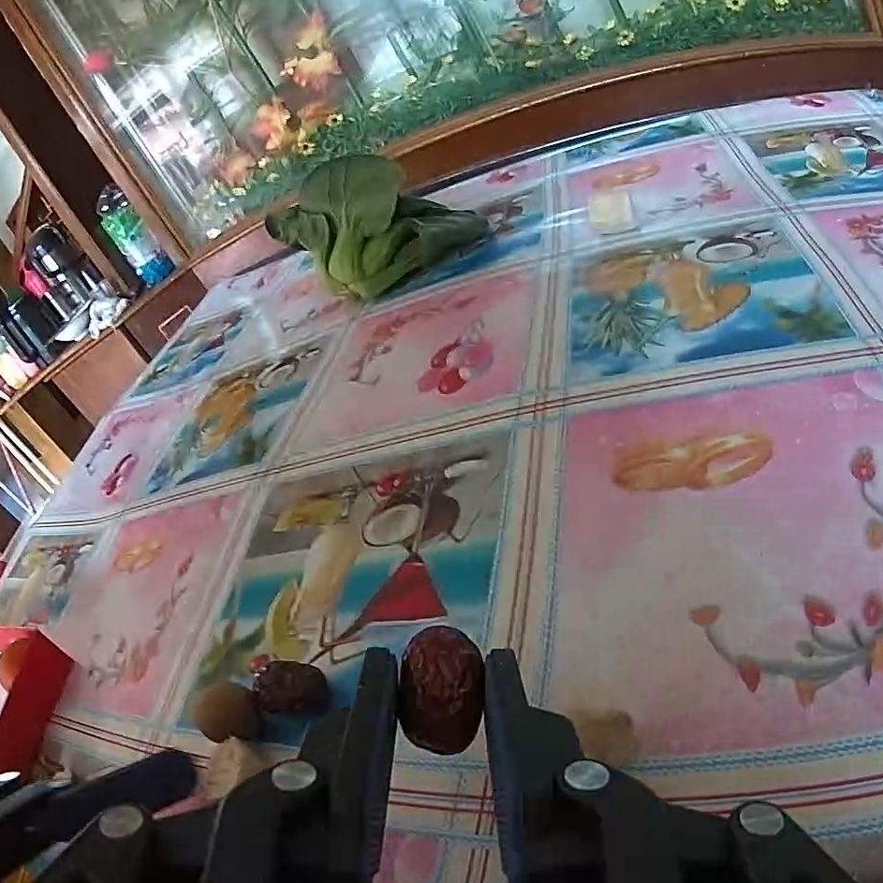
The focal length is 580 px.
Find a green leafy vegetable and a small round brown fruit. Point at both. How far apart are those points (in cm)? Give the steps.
Green leafy vegetable: at (370, 235), depth ≈ 35.8 cm
Small round brown fruit: at (443, 675), depth ≈ 11.1 cm
Offset across the image ≈ 22.7 cm
Depth offset = 35.8 − 11.1 = 24.7 cm
Distance = √(offset across the image² + depth offset²) = √(22.7² + 24.7²) = 33.5 cm
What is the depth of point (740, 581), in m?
0.141
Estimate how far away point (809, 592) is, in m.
0.128
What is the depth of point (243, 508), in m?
0.276
